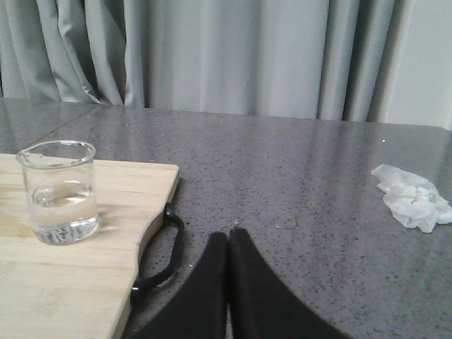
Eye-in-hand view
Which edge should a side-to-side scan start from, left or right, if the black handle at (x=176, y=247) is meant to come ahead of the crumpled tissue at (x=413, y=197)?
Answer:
Left
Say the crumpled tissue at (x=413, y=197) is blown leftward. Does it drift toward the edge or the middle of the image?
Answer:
The middle
